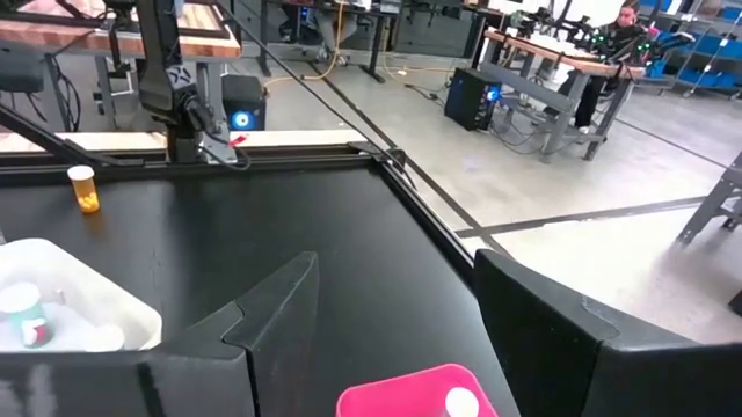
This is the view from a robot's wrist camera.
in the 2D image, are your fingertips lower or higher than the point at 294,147 lower
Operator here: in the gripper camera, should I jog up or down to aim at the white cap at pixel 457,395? down
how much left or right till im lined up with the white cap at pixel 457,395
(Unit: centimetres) 6.3 to the right
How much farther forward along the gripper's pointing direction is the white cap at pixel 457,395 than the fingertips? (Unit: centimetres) 13.9
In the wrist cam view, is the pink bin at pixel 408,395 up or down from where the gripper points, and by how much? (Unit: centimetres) 20.7 down
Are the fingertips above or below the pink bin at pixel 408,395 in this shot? above
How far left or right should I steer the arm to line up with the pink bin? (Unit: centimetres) 2.3 to the right
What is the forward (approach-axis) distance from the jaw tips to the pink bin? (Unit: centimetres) 14.4
